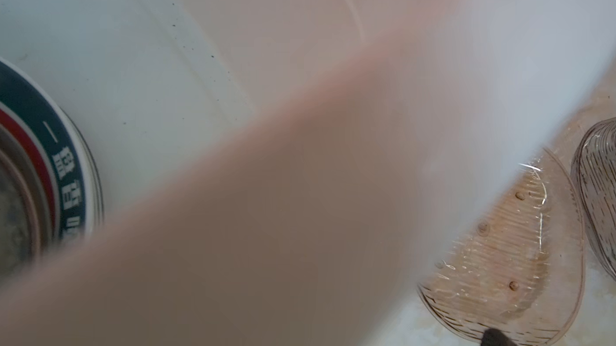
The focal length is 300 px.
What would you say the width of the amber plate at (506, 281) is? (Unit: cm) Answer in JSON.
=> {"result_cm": 10.4}
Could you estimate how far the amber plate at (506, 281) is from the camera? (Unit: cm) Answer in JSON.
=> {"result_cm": 22.0}
